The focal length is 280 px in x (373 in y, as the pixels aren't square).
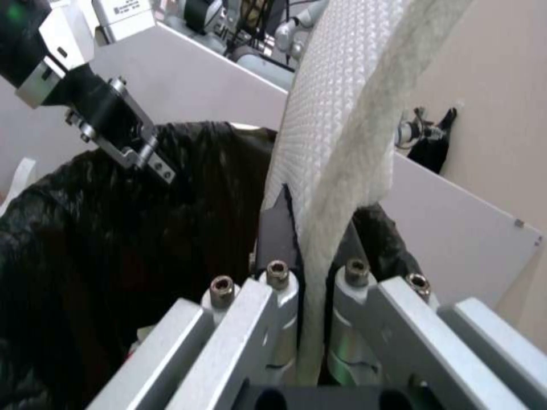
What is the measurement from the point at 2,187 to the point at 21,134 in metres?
0.125

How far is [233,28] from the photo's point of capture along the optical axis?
92.58 inches

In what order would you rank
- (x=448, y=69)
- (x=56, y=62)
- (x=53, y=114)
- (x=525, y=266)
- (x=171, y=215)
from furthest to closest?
1. (x=448, y=69)
2. (x=525, y=266)
3. (x=53, y=114)
4. (x=171, y=215)
5. (x=56, y=62)

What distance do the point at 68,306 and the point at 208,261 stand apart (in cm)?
12.0

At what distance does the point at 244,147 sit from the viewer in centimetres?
27.4

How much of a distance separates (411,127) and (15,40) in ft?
4.017

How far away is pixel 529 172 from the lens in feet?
3.705

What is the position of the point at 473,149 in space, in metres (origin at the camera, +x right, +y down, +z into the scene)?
(0.978, -0.203, 1.350)

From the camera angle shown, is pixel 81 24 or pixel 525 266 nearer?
pixel 81 24

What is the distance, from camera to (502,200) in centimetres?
119.3

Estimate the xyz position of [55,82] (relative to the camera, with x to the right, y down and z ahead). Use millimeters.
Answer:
(-145, -61, 182)

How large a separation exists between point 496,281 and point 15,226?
140.0cm

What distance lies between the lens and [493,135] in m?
1.279

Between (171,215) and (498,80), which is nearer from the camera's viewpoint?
(171,215)

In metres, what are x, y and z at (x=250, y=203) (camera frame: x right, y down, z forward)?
(-0.024, -0.001, 0.284)

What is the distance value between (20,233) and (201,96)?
19.31 inches

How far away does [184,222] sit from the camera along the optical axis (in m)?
0.273

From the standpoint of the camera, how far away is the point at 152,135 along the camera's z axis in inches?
9.02

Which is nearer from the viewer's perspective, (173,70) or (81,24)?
(81,24)

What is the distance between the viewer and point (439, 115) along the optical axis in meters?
1.557

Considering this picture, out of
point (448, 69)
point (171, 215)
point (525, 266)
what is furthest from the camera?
point (448, 69)

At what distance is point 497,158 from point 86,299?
61.43 inches

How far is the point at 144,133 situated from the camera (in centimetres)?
22.3
